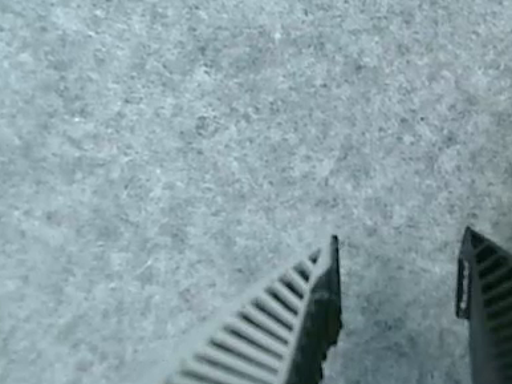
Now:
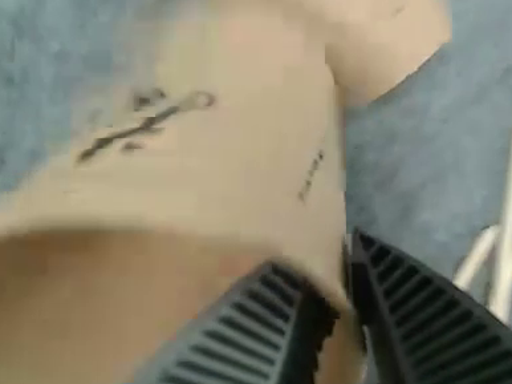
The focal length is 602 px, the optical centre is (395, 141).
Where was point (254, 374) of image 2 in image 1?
on the gripper
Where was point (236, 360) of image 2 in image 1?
on the gripper
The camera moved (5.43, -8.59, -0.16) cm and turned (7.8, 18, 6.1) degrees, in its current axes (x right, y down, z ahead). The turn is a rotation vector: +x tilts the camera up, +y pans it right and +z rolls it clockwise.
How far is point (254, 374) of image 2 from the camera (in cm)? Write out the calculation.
Match in image 1: it moves with the camera, so can't triangulate
Depth ≈ 8.8 cm
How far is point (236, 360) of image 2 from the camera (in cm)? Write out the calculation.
Match in image 1: it moves with the camera, so can't triangulate
Depth ≈ 9.0 cm
